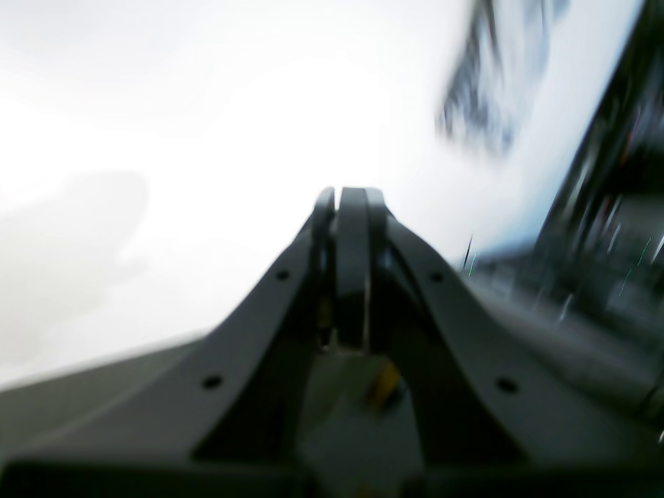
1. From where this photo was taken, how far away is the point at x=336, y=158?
about 37.8 cm
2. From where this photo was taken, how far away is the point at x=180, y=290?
about 30.7 cm
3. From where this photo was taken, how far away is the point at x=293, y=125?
about 32.4 cm
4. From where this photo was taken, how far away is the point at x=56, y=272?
about 23.8 cm
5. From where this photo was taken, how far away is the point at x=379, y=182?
about 44.5 cm
